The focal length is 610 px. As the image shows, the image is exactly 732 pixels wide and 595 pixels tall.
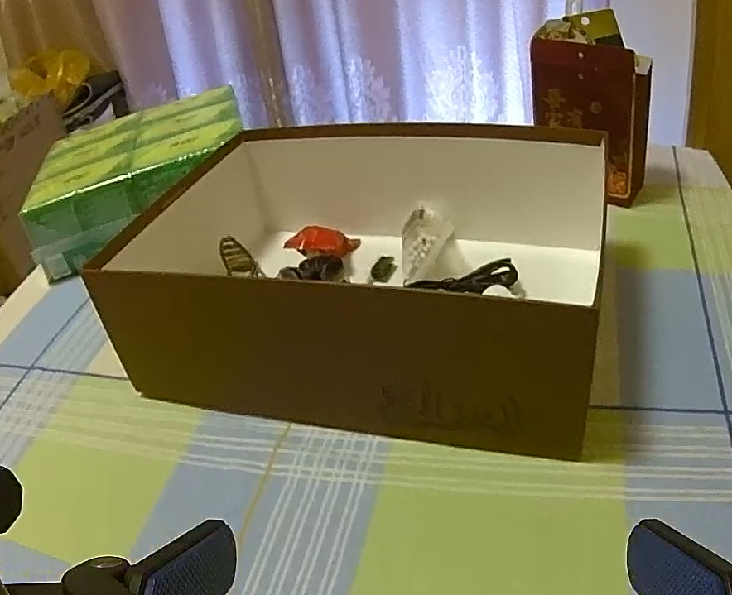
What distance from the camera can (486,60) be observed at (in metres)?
1.453

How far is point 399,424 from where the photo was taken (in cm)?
37.5

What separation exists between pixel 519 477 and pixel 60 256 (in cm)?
52.4

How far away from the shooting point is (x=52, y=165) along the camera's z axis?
67.2cm

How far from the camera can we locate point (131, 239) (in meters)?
0.440

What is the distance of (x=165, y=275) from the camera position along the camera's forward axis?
36.5 centimetres

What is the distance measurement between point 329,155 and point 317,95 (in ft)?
3.674

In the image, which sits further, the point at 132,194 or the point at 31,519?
the point at 132,194

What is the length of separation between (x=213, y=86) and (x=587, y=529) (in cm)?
155.8

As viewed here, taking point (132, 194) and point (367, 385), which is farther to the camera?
point (132, 194)

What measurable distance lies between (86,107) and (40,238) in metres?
1.062

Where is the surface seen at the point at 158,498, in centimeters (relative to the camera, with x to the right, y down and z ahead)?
(-13.6, 12.6, 37.0)

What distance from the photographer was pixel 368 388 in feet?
1.193

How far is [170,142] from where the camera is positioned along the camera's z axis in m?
0.646

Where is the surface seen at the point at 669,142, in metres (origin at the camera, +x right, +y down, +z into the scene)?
(0.389, -0.214, 0.728)

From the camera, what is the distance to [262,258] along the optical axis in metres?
0.589

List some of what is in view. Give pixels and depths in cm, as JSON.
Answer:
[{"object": "dark red patterned gift bag", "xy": [585, 110], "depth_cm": 53.8}]

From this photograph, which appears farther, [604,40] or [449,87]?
[449,87]
